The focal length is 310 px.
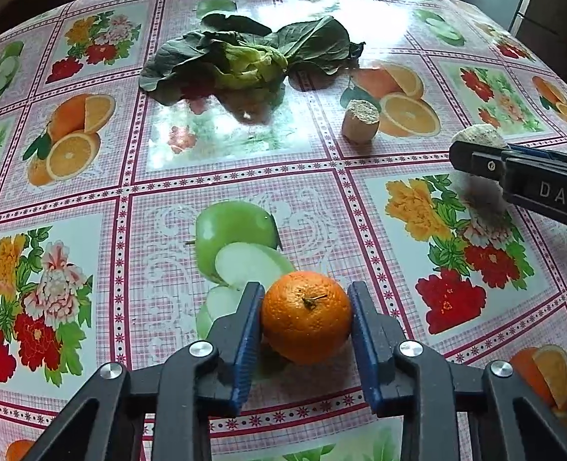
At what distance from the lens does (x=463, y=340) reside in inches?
4.84

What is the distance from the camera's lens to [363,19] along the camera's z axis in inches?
10.07

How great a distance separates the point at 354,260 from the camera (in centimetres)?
14.4

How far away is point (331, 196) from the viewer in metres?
0.164

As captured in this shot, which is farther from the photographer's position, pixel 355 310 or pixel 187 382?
pixel 355 310

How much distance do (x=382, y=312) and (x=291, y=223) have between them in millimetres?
62

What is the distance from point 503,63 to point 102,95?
0.412m

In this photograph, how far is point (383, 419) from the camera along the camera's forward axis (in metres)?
0.105

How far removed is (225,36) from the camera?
0.647 feet

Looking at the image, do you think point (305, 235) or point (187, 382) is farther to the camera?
point (305, 235)

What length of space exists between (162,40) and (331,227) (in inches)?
8.90

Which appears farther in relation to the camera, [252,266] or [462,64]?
[462,64]

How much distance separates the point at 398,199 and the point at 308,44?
14.6 centimetres

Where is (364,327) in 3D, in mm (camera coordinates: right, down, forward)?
(25, 31, 92)

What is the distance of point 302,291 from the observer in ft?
0.349

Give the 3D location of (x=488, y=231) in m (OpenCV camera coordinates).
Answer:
(0.123, 0.003, 0.157)

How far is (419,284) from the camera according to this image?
139 millimetres

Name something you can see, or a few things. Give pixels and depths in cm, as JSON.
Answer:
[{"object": "counter", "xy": [70, 163], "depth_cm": 16.7}, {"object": "orange mandarin", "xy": [306, 317], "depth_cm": 10.2}]
